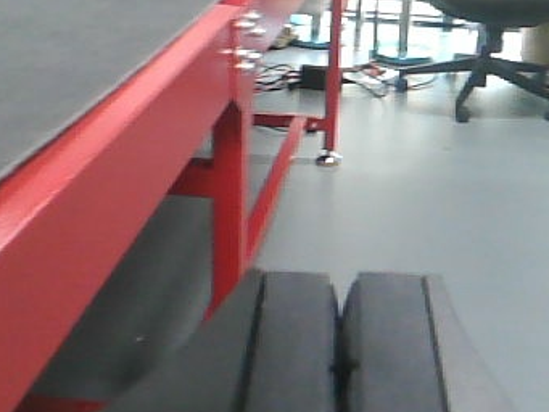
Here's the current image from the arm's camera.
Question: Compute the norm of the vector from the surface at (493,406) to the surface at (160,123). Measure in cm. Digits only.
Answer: 57.4

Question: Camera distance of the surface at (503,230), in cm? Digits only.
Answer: 211.7

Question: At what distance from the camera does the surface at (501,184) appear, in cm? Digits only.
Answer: 239.1

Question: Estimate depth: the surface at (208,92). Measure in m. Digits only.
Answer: 0.844

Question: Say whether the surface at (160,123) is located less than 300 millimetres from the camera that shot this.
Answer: no

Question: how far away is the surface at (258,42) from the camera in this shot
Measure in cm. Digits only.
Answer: 94.6

